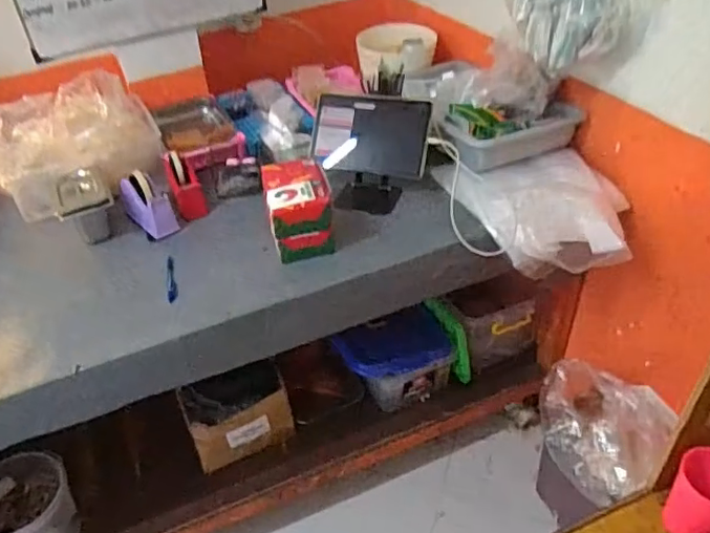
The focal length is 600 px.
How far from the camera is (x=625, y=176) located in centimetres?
128.7

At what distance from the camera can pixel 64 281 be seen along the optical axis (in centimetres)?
114.6

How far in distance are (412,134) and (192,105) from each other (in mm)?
634

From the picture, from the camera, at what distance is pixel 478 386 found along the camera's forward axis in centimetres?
167.9

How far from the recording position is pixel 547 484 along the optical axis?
1.62 metres

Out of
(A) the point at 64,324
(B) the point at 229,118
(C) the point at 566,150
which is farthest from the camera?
(B) the point at 229,118

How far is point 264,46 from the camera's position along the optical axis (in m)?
1.60

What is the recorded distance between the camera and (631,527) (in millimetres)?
779

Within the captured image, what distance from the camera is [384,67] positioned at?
1351 mm

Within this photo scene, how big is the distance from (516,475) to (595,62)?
1.10 metres

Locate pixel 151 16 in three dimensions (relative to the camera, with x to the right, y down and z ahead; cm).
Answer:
(-48.7, -59.8, 141.7)

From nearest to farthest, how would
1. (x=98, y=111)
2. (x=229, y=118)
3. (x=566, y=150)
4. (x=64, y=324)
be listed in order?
(x=64, y=324) → (x=98, y=111) → (x=566, y=150) → (x=229, y=118)

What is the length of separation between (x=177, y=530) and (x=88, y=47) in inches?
47.60

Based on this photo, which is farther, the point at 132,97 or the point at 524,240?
the point at 132,97

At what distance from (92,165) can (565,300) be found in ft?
3.96

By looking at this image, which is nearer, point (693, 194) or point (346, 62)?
point (693, 194)

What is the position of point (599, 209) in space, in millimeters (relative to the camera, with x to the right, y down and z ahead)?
(455, -107, 1159)

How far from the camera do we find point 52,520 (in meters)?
1.37

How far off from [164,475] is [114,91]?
36.18 inches

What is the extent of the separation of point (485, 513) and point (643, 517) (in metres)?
0.97

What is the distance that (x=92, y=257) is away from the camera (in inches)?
46.46

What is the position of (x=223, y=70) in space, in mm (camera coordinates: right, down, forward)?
(-349, -519, 1586)
